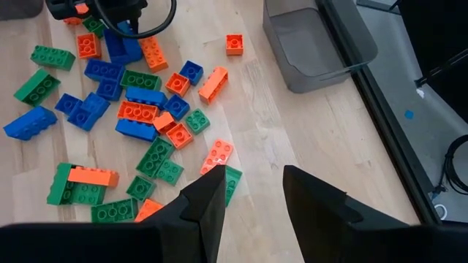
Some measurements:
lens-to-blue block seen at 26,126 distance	385 mm.
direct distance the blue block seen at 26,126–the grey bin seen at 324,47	550 mm.
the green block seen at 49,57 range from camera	428 mm.
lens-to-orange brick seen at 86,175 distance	366 mm.
